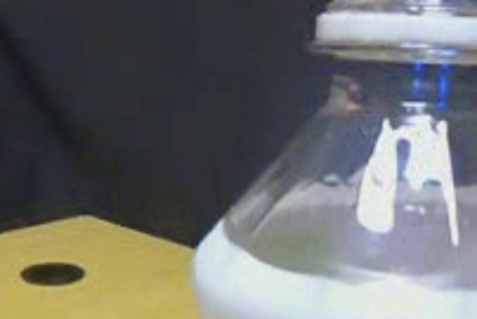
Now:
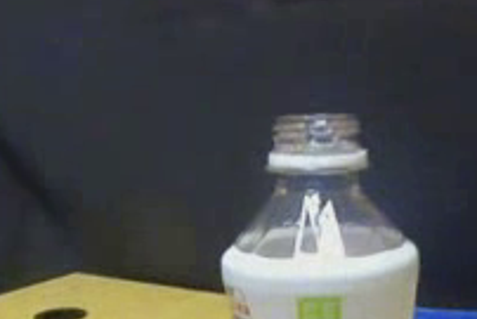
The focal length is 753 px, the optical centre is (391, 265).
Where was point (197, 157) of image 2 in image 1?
[239, 103]
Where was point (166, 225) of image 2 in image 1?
[194, 167]
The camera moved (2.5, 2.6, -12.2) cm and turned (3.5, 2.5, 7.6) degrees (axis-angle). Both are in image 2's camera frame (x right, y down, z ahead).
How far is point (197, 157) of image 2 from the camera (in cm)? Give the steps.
Match in image 1: (239, 103)
Lens distortion: too large to triangulate
Depth ≈ 65.4 cm
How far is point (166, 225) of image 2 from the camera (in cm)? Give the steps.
Match in image 1: (194, 167)
Lens distortion: too large to triangulate
Depth ≈ 69.3 cm
